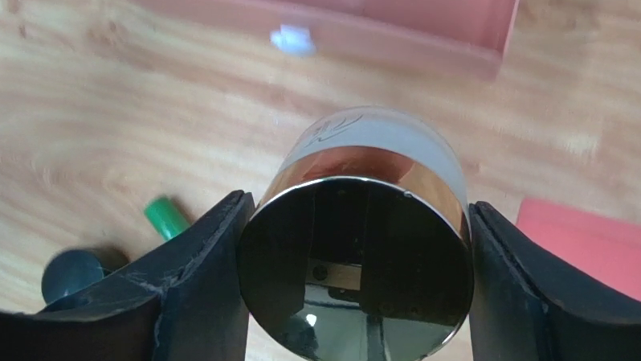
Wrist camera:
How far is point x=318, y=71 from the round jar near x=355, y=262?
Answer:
About 24.1 centimeters
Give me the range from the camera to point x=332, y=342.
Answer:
About 12.4 centimeters
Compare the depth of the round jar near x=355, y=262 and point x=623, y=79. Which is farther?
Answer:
Point x=623, y=79
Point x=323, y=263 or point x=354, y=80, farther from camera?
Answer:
Point x=354, y=80
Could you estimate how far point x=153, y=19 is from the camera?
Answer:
About 37.7 centimeters
